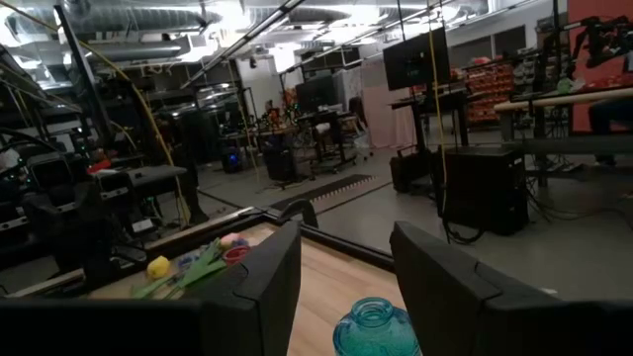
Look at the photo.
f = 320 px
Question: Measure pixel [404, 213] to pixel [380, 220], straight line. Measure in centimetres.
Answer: 22.6 centimetres

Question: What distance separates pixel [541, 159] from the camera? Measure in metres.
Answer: 2.341 metres

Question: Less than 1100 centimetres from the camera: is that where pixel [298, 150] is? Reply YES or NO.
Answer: YES

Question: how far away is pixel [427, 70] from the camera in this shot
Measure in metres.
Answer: 2.572 metres

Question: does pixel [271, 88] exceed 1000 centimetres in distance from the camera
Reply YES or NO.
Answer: NO

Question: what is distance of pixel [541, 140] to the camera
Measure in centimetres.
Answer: 222.6 centimetres

